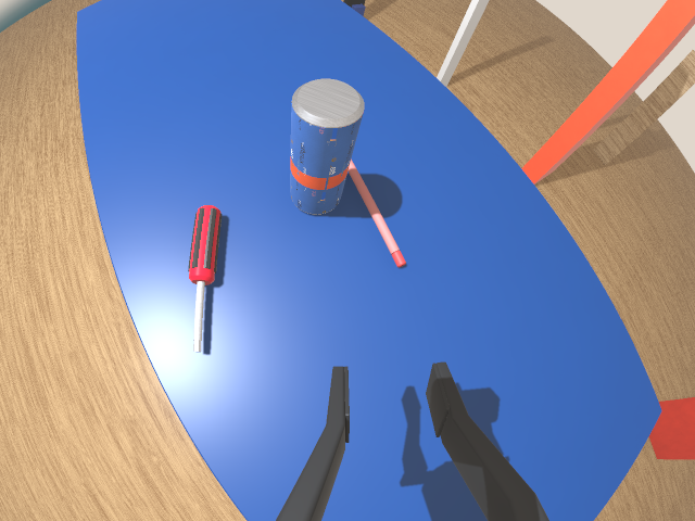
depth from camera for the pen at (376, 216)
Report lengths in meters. About 0.334 meters
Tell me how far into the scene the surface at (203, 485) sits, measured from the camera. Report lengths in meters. About 0.891 meters
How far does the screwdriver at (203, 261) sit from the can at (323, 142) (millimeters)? About 146 millimeters
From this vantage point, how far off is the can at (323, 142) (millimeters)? About 228 millimeters
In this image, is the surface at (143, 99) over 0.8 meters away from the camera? No
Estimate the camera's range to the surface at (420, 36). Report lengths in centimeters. About 195.0 centimeters
